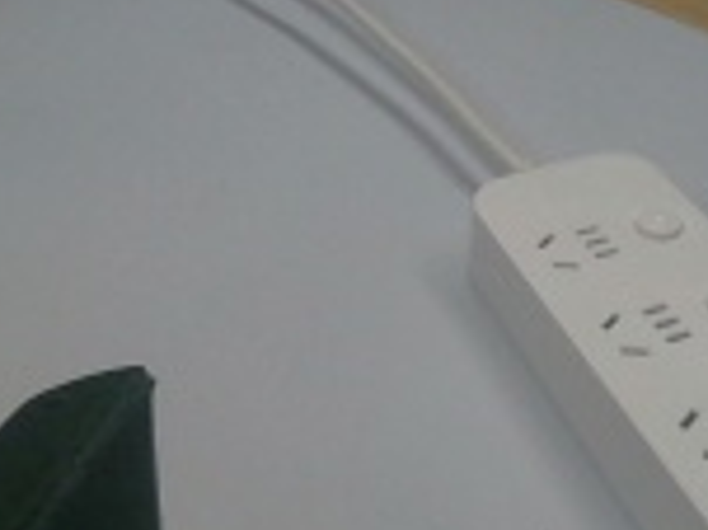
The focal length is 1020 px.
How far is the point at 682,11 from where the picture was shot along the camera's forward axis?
53.0cm

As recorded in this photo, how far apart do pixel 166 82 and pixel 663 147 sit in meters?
0.224

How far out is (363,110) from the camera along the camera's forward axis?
0.446 metres

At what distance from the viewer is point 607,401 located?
0.873ft

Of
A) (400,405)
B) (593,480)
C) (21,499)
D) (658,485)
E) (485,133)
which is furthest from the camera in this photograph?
(485,133)

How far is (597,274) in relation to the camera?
0.300 m

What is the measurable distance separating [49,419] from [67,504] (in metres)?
0.014

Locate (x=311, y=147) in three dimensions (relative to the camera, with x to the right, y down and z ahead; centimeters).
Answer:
(-1.7, -4.7, 42.4)

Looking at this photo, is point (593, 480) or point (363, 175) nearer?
point (593, 480)

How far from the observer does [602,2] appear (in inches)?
20.10

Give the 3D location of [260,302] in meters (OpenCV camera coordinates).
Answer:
(-0.031, 0.013, 0.350)

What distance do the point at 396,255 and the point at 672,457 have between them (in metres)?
0.145

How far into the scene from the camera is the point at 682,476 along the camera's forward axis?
0.783ft

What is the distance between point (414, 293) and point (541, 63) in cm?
16.8

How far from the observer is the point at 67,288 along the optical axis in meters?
0.363

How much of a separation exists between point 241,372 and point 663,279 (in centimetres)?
13.2

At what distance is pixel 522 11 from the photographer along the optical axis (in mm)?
507

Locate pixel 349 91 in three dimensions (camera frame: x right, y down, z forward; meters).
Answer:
(-0.001, -0.075, 0.459)

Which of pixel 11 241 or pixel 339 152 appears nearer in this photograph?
pixel 11 241

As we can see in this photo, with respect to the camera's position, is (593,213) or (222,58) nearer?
(593,213)

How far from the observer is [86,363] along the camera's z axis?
33.2 centimetres

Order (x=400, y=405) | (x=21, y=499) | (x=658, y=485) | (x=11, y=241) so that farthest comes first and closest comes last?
1. (x=11, y=241)
2. (x=400, y=405)
3. (x=658, y=485)
4. (x=21, y=499)

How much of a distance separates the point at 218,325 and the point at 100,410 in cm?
25.3
